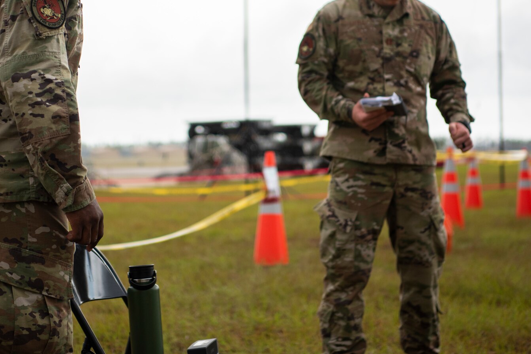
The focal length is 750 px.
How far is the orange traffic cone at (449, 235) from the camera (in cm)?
766.0
